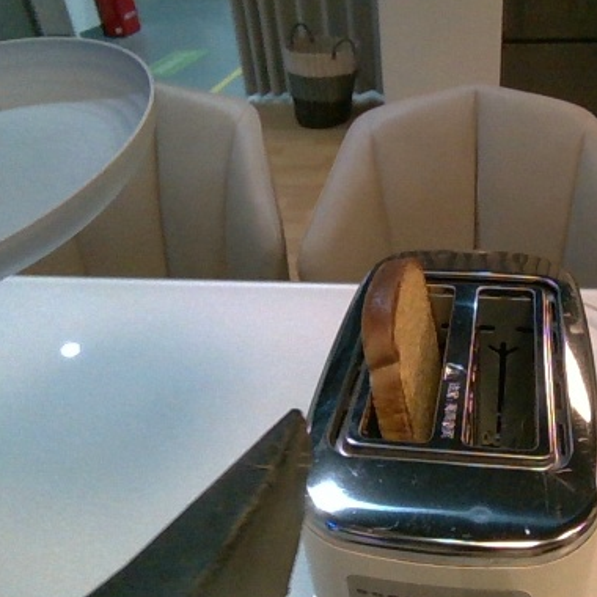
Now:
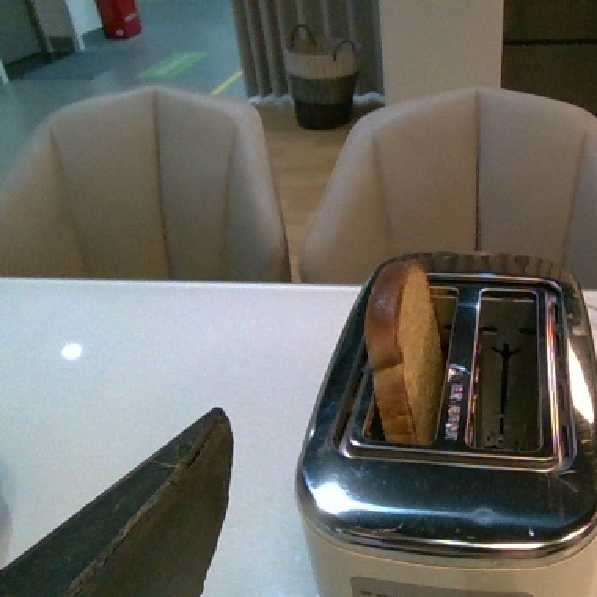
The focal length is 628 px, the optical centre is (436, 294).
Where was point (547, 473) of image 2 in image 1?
[543, 472]
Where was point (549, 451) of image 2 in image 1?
[545, 450]
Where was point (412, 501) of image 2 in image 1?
[408, 500]
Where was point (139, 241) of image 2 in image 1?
[136, 239]
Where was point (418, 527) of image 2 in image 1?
[414, 525]
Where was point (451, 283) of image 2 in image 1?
[449, 281]
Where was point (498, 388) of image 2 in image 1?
[496, 387]
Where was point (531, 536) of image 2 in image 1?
[527, 534]
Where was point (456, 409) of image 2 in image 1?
[452, 407]
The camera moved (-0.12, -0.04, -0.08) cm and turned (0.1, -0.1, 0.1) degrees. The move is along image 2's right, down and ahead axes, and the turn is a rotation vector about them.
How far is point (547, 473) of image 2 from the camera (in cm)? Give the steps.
Match in image 1: (543, 472)
Lens distortion: small
With the camera's turn undone = (543, 472) rotated by (-0.1, 0.1, -0.1) degrees = (544, 473)
Shift in x = 544 − 547 = -3 px, too small to triangulate
Depth by eye ≈ 29.1 cm
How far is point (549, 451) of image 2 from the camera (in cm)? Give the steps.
Match in image 1: (545, 450)
Lens distortion: small
With the camera's turn undone = (545, 450) rotated by (-0.1, 0.1, -0.1) degrees = (546, 451)
Shift in x = 546 − 549 = -3 px, too small to triangulate
Depth by eye ≈ 30.4 cm
